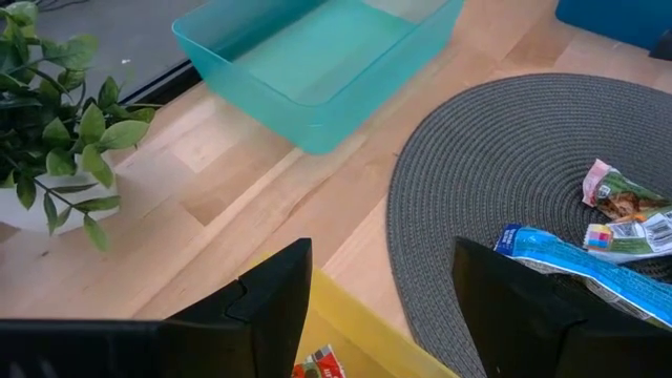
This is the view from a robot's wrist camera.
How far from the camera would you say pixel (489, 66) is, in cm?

37.1 cm

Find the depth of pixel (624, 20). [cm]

37.6 cm

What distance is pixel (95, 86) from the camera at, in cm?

22.4 cm

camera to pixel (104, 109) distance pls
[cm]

22.3 cm

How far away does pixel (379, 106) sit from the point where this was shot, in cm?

33.9 cm

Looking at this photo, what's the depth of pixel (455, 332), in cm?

22.0 cm

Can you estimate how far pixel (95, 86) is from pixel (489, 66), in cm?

36.6 cm

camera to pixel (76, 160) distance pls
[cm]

21.5 cm

